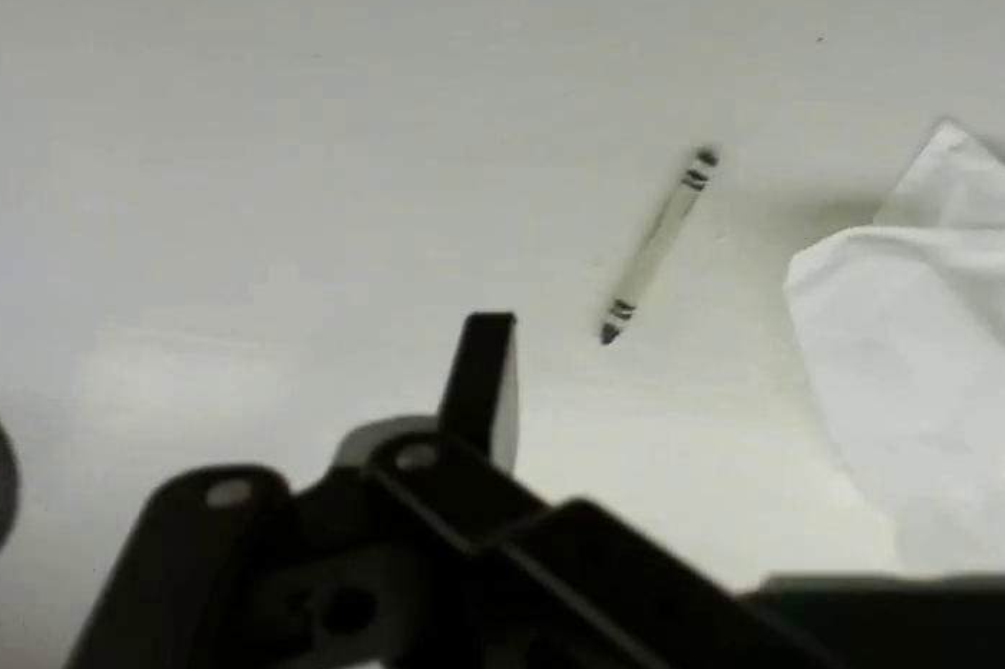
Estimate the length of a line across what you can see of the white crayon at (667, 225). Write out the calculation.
Real span ≈ 9.3 cm
Edge pixels: (601, 341), (712, 147)
Span in pixels = √((712 - 601)² + (341 - 147)²) = 224 px
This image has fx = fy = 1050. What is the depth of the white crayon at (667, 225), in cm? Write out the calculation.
Distance = focal length · real span / span in pixels = 1050 · 9.3 / 224 = 43.6 cm
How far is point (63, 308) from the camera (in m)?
0.46
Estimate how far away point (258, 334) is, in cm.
45.3
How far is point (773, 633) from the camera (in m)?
0.08
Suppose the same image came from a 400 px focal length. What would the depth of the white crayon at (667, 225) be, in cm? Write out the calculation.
Distance = focal length · real span / span in pixels = 400 · 9.3 / 224 = 16.6 cm
